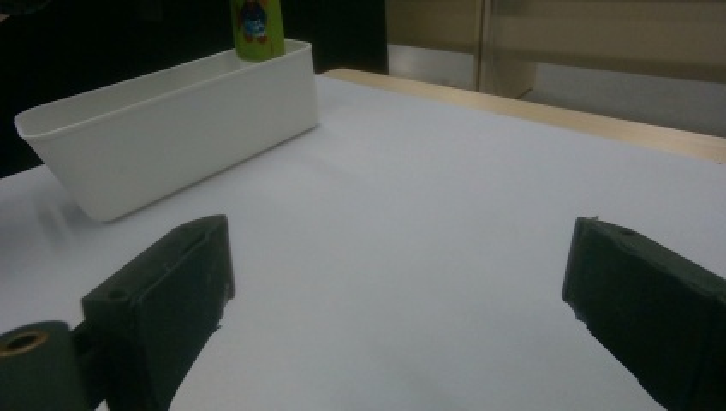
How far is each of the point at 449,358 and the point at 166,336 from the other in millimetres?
169

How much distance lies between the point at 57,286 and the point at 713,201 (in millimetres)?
493

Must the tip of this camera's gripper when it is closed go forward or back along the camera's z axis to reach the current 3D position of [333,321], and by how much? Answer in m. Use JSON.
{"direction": "forward", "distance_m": 0.116}

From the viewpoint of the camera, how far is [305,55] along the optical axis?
0.401 meters

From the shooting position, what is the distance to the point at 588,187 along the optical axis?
0.301 meters

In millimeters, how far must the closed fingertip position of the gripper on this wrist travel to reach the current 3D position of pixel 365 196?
220

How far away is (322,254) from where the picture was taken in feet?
0.910

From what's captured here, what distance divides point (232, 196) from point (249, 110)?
9.3cm

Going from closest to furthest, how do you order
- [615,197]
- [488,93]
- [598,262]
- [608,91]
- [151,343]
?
[151,343] → [598,262] → [615,197] → [488,93] → [608,91]

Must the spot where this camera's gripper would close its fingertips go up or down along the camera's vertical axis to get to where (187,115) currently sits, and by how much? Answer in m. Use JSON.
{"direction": "up", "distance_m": 0.093}

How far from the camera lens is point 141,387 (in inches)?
2.36

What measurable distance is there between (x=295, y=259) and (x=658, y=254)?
0.760 ft

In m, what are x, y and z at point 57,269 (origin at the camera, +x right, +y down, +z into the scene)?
(-0.246, 0.051, 0.298)

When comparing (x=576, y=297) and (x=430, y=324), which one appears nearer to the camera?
(x=576, y=297)

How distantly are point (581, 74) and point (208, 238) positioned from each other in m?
2.686

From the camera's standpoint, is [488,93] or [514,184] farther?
[488,93]

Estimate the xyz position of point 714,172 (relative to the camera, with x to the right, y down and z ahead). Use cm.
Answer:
(28.1, -2.8, 29.4)

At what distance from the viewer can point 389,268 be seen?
0.259 metres

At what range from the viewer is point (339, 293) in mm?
245

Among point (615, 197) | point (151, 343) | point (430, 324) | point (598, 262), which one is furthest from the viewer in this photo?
point (615, 197)

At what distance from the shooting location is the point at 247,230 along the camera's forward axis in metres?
0.310

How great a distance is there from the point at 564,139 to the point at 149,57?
2.433ft

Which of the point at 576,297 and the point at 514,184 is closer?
the point at 576,297

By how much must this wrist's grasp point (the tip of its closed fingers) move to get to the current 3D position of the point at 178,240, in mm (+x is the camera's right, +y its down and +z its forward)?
(-47, -1, -36)

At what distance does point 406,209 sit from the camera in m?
0.308

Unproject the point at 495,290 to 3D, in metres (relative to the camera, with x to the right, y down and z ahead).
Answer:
(0.084, 0.052, 0.232)

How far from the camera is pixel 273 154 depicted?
412 millimetres
